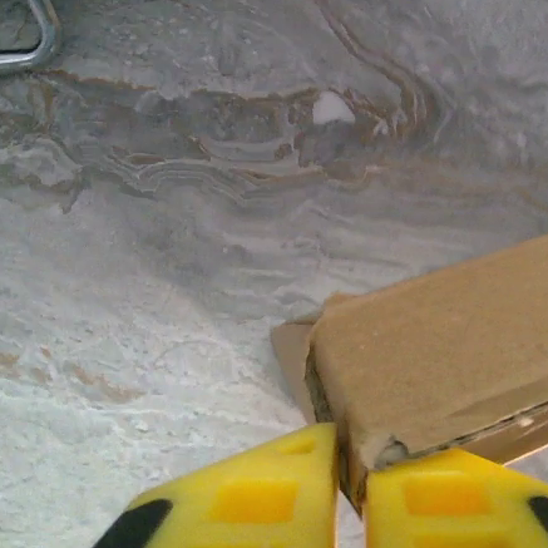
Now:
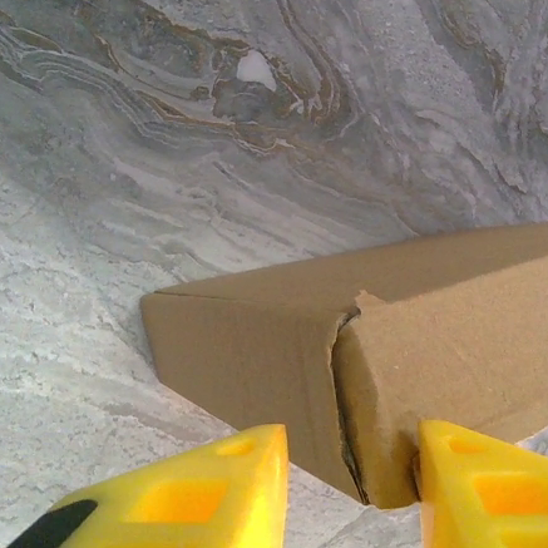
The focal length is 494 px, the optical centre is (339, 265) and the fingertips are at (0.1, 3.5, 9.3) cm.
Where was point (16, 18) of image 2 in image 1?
[129, 147]
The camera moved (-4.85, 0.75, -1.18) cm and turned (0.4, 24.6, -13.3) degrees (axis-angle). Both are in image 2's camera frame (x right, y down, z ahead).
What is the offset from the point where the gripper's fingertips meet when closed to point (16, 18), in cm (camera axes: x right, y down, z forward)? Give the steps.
In image 1: (129, 147)
Lens distortion: small
With the camera's turn undone = (129, 147) rotated by (-0.4, -24.6, 13.3) degrees = (-147, 21)
Shift in x = -147 - 16 = -163 px
Pixels from centre = -147 - 339 = -486 px
Depth = (focal length * move right - pixels from centre * move ahead) / shift = (494 * (-4.85) - (-486) * (-1.18)) / (-163) = (-2395.9 - 573.48) / (-163) = -2969.38 / (-163) = 18.2 cm
Right of the camera ≈ -12.1 cm
Down from the camera ≈ -9.2 cm
From the fingertips = (right, down, depth) - fingertips = (-12.1, -9.2, 18.2) - (0.1, 3.5, 9.3) = (-12.2, -12.7, 8.9) cm
Between the fingers? no
